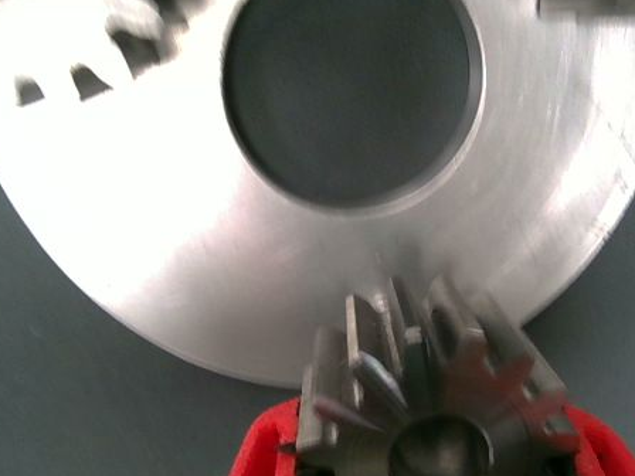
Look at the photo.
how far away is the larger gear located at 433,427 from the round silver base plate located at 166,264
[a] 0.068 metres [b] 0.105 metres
[a] 0.068 metres
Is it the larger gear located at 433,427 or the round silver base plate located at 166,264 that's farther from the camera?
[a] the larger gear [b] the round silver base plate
[b] the round silver base plate
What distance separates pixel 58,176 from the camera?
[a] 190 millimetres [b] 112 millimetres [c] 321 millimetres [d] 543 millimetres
[b] 112 millimetres
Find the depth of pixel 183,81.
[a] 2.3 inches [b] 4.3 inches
[b] 4.3 inches
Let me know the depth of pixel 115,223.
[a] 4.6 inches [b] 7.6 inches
[a] 4.6 inches
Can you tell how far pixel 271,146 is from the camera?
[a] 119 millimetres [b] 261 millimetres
[a] 119 millimetres
